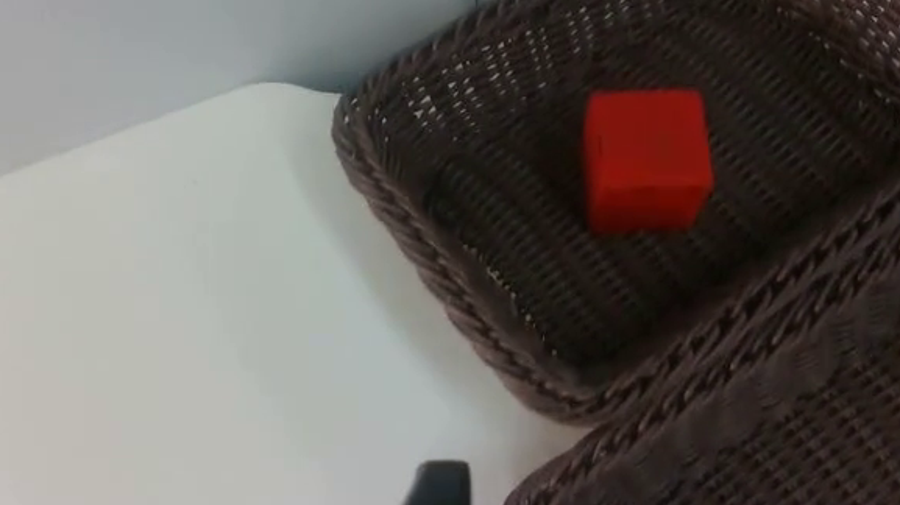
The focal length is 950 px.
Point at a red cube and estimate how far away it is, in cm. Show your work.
Pixel: (648, 156)
Endpoints: (644, 91), (652, 228)
Span in pixels = sqrt((652 - 644)^2 + (228 - 91)^2) = 137 px
True span ≈ 6.4 cm
Distance from the camera = focal length * true span / span in pixels = 950 * 6.4 / 137 = 44.4 cm
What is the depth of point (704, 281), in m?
0.45
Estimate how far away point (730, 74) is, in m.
0.50
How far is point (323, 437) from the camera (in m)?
0.45
